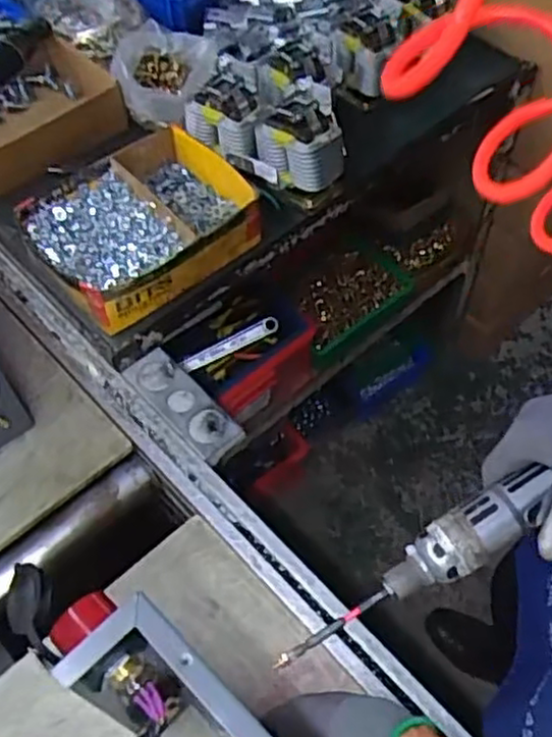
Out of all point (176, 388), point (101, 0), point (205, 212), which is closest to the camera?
point (176, 388)

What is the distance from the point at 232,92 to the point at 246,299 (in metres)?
0.36

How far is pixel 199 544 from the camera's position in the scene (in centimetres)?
69.2

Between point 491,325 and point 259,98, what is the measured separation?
2.787 feet

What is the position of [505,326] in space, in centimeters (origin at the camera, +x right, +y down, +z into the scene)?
(53.8, -9.8, 167.4)

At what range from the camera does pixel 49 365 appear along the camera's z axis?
0.81m

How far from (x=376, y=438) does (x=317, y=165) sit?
82.9 cm

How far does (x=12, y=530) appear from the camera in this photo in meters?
0.70

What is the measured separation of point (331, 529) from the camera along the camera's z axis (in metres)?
1.46

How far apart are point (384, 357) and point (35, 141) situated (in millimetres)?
883

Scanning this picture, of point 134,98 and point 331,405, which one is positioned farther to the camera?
point 331,405

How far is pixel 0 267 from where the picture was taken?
0.90 m

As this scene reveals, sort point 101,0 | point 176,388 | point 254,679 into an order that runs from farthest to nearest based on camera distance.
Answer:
point 101,0 > point 176,388 > point 254,679

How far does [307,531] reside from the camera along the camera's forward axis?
1.45 meters

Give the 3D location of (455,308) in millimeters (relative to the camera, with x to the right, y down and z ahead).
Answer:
(385, -128, 1532)

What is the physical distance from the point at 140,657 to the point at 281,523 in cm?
98.5

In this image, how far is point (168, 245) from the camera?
822 mm

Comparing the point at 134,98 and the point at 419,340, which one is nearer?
the point at 134,98

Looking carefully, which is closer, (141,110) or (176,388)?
(176,388)

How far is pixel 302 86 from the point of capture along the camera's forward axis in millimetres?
911

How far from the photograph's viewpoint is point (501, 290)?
60.03 inches

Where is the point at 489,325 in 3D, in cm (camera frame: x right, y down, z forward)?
(47.4, -9.5, 158.7)

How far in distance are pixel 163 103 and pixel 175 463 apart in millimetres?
483
